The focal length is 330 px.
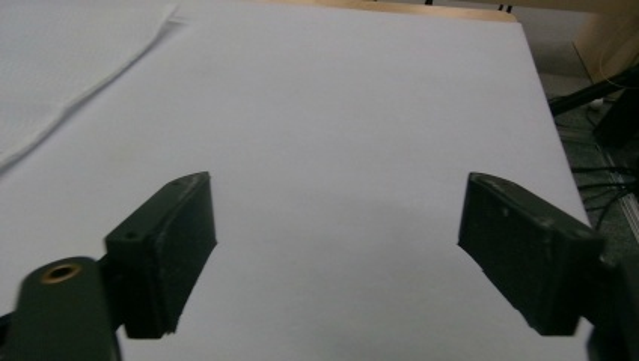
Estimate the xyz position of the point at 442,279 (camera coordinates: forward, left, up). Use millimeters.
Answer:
(155, -59, -47)

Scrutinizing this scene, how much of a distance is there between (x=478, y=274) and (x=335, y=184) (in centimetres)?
9.1

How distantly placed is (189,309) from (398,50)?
0.281 meters

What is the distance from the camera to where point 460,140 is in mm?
221

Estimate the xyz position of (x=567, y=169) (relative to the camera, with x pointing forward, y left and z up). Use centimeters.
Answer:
(19.9, -15.2, 0.7)

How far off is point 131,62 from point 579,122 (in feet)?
4.725

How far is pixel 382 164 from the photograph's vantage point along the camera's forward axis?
0.691 ft

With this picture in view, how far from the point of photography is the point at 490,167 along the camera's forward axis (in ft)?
0.665

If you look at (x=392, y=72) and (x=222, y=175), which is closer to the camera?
(x=222, y=175)

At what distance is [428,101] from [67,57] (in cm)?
37.1

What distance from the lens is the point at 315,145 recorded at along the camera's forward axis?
22.8 centimetres

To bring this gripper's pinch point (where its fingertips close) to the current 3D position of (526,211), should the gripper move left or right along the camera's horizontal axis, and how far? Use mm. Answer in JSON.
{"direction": "right", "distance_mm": 39}

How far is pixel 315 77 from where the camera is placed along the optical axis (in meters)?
0.289

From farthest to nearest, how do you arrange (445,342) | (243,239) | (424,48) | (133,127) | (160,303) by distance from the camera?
(424,48), (133,127), (243,239), (445,342), (160,303)

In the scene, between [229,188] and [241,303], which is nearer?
[241,303]

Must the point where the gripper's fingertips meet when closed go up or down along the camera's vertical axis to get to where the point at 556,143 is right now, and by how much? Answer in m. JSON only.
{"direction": "up", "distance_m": 0.031}

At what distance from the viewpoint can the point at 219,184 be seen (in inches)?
8.26

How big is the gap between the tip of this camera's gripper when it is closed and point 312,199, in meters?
0.084

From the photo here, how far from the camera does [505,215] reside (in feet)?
0.264

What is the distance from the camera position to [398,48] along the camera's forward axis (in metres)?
0.317

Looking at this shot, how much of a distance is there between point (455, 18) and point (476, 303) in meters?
0.321

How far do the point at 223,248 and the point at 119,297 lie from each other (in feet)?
0.382

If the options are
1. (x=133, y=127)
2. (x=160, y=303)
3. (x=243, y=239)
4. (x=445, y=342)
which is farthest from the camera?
(x=133, y=127)

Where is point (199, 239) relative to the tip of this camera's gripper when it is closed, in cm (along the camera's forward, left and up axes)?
(-3.0, 3.9, -0.9)

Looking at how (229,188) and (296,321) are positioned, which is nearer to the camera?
(296,321)

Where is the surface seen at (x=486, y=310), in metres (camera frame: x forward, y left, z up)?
(0.144, -0.074, -0.058)

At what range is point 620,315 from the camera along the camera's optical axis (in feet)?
0.187
